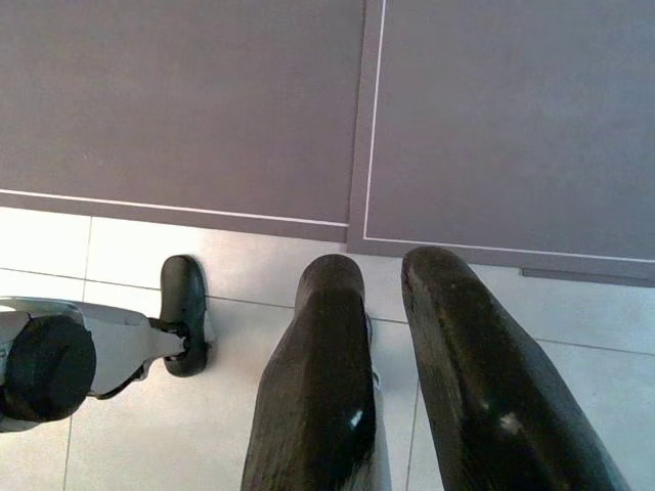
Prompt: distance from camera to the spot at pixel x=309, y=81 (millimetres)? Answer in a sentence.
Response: The depth of the spot at pixel x=309, y=81 is 594 mm.

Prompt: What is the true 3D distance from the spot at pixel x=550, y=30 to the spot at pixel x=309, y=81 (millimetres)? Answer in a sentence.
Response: The vector from the spot at pixel x=550, y=30 to the spot at pixel x=309, y=81 has a length of 325 mm.

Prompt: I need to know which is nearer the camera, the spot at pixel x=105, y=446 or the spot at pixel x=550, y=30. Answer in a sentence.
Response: Of the spot at pixel x=550, y=30 and the spot at pixel x=105, y=446, the one nearer the lens is the spot at pixel x=550, y=30.

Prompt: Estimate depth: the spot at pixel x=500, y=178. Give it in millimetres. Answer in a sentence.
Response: The range from the camera to the spot at pixel x=500, y=178 is 554 mm.

